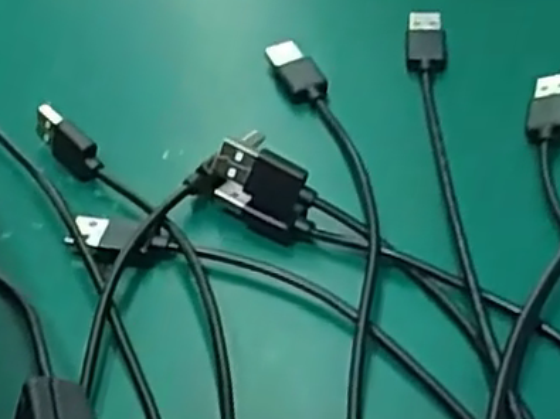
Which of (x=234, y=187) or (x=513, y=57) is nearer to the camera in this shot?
(x=234, y=187)

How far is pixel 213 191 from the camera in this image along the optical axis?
283mm

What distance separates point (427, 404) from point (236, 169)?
8.7 centimetres

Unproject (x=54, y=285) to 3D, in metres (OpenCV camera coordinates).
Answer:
(-0.071, 0.024, 0.275)

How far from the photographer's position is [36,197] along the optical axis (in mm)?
298

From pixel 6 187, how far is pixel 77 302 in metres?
0.06

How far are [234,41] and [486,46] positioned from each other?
0.383ft

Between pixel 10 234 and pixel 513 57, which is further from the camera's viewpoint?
pixel 513 57

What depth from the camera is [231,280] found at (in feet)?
0.90

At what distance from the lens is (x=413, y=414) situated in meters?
0.24

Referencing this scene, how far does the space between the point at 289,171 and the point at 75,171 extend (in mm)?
79

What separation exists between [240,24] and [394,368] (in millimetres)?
208

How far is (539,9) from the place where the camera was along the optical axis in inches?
14.50

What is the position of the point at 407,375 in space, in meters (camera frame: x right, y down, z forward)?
(0.034, 0.045, 0.246)

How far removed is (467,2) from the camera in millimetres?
374

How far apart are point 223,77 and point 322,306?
0.657 ft

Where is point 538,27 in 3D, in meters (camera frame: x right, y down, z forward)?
(0.105, -0.075, 0.366)

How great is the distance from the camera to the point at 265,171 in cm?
26.8

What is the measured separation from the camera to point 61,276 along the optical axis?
27.7cm

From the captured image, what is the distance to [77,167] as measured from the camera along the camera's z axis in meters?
0.30
